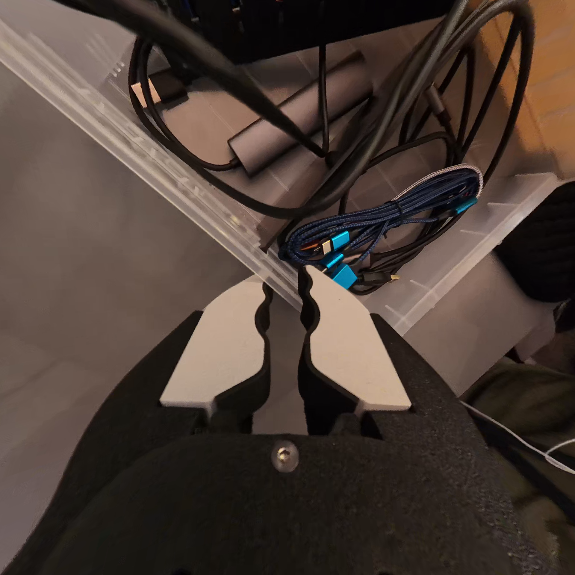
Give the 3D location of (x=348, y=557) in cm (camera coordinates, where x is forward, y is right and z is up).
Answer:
(3.8, 1.0, -4.2)

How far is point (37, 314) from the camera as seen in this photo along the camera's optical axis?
7.46 inches

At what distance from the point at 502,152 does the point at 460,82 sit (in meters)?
0.07

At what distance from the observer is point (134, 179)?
0.17 metres

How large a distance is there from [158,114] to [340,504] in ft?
0.69

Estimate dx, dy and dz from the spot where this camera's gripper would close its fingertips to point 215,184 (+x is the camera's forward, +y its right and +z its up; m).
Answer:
(0.018, -0.047, 0.061)

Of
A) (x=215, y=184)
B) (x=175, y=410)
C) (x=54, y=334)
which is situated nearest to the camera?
(x=175, y=410)

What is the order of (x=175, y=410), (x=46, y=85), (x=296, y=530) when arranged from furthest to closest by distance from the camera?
1. (x=46, y=85)
2. (x=175, y=410)
3. (x=296, y=530)

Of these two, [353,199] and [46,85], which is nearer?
[46,85]

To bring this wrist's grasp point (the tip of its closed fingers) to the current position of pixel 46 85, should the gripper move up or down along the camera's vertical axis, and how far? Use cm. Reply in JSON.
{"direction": "up", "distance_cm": 6.0}

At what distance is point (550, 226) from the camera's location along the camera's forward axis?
243 mm

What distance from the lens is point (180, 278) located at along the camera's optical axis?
0.669 ft

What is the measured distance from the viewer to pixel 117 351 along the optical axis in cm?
21.3

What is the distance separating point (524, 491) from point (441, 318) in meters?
0.23

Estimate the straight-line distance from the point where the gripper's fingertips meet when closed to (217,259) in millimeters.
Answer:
86

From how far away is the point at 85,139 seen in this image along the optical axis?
0.528 feet

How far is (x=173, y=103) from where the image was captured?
16.5cm

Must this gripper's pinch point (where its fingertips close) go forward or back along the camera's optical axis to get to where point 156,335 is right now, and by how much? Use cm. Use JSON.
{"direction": "forward", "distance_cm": 7.2}

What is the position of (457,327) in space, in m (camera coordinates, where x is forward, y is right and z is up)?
(0.290, 0.204, -0.048)

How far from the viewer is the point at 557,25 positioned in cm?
13.4

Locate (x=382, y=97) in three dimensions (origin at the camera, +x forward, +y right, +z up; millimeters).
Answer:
(166, 66, 131)

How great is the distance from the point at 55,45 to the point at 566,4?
28.5 centimetres

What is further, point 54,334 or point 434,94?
point 54,334

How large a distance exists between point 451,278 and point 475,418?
11.96 inches

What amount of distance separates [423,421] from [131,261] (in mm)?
212

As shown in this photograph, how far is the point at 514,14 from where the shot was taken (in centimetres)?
10.4
